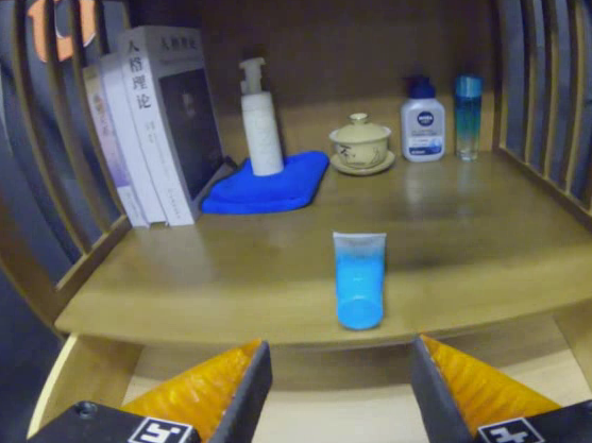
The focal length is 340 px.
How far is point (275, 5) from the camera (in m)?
0.375
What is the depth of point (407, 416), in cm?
24.0
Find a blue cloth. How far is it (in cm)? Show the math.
Location: (246, 192)
Edges: (209, 193), (321, 177)
Size in the image = √((321 - 209)² + (193 - 177)²) = 113 px
Physical size ≈ 14.3 cm
Distance = focal length · physical size / size in the image = 340 · 14.3 / 113 = 43.0 cm
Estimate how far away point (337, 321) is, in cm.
22.4
